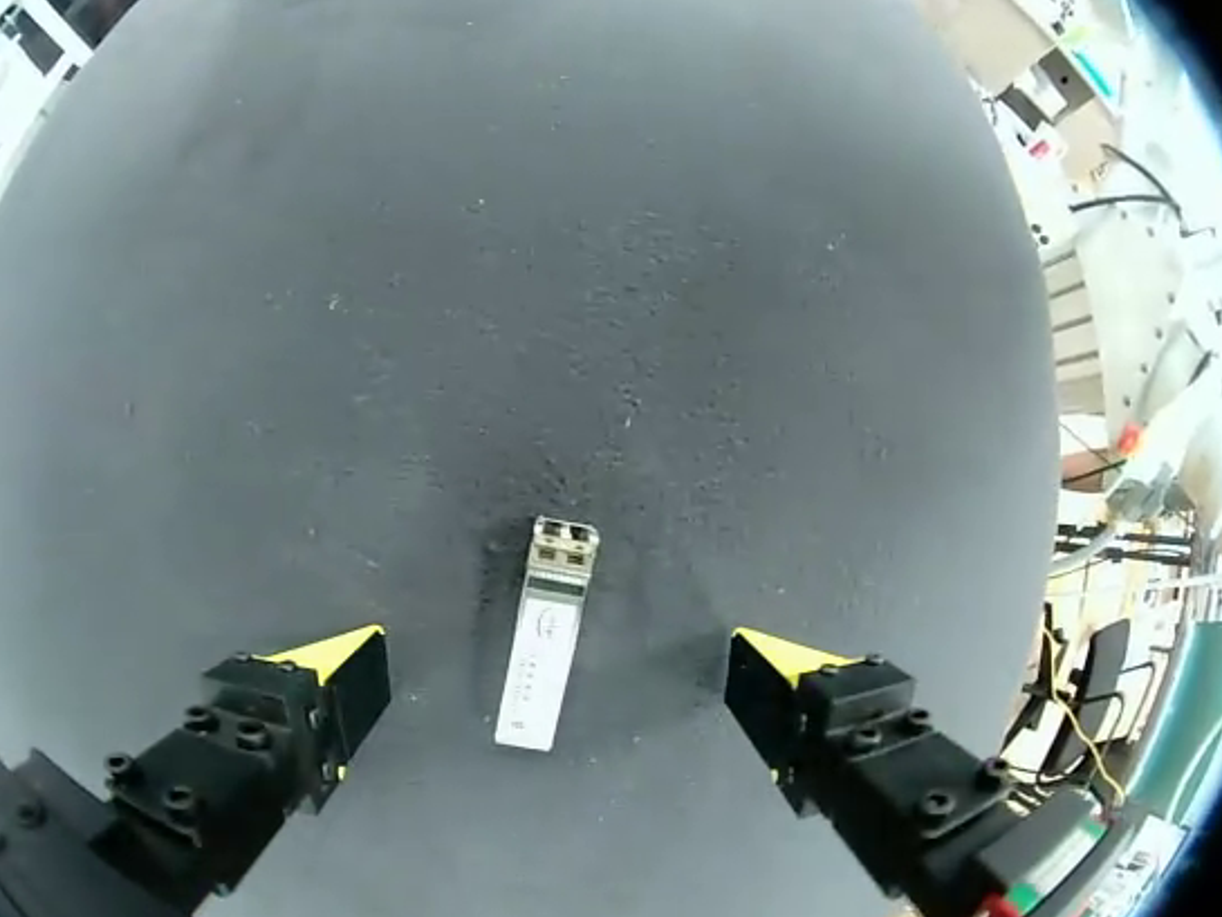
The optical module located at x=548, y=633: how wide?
1.4cm
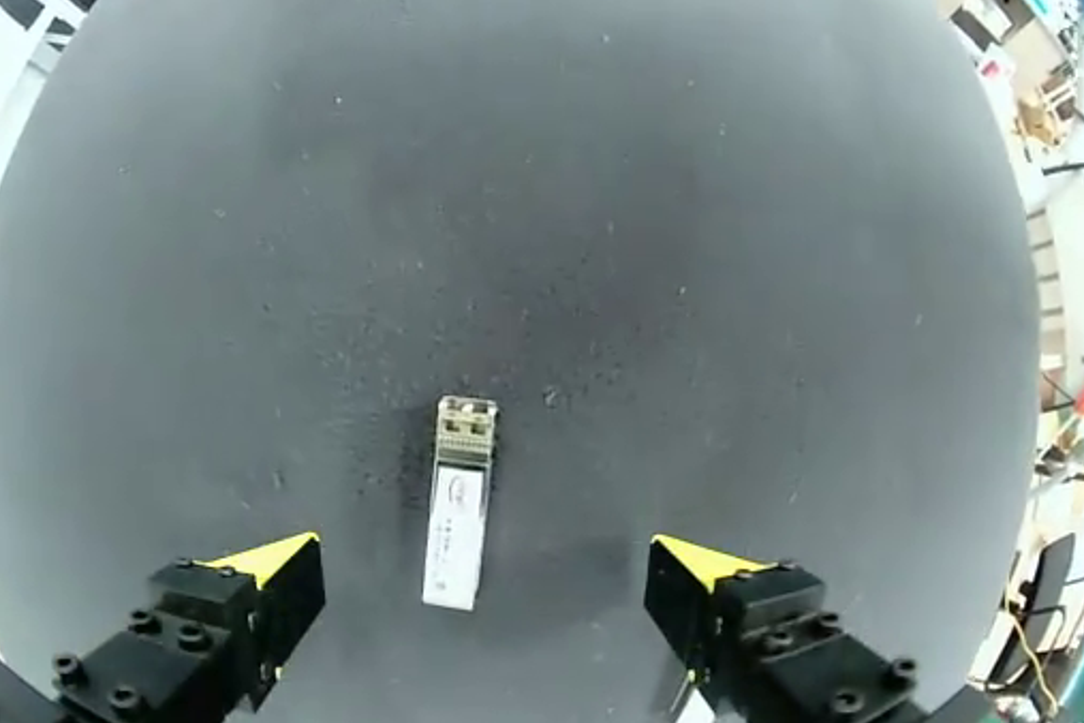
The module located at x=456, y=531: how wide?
1.4cm
